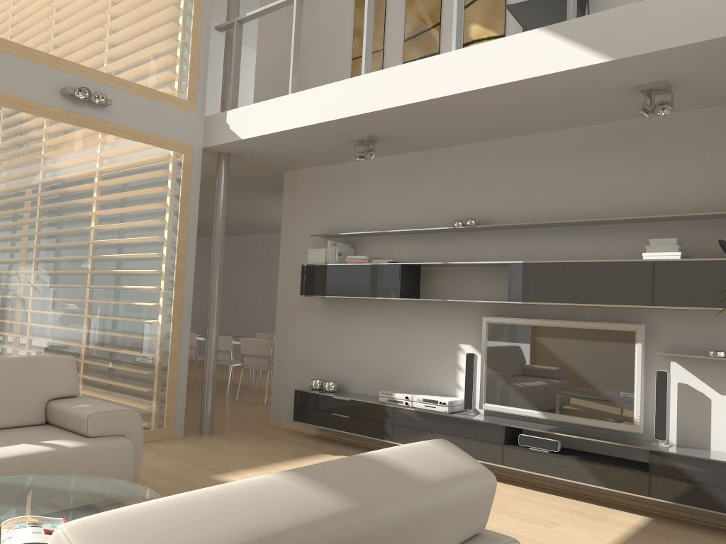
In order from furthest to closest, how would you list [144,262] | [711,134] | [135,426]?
[144,262] > [711,134] > [135,426]

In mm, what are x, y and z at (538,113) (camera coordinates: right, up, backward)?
(1249, 1128, -4475)

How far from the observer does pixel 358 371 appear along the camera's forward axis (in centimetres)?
593

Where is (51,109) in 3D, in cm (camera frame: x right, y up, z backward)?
(-241, 126, -487)

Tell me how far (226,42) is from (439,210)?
2.72 metres

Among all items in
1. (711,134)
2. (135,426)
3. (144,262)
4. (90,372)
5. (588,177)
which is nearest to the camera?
(135,426)

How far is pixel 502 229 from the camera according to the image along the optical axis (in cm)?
505

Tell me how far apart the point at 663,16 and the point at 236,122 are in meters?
3.57

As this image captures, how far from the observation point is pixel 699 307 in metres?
3.85

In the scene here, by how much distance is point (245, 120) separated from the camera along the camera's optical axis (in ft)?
18.2

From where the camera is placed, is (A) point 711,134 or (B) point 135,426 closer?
(B) point 135,426

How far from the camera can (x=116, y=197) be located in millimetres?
5282

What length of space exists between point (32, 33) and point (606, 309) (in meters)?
4.73

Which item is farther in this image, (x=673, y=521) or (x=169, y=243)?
(x=169, y=243)

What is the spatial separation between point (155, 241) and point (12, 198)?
1.22 m

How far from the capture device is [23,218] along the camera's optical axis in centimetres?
471

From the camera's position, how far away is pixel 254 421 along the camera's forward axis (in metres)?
6.76

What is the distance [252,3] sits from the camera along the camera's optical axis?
8.67 m

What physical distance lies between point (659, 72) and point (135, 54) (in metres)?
4.15

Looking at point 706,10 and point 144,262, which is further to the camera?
point 144,262

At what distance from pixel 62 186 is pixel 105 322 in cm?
115

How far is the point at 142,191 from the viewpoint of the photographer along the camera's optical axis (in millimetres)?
5468

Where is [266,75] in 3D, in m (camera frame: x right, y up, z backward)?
(-1.09, 2.23, -7.13)
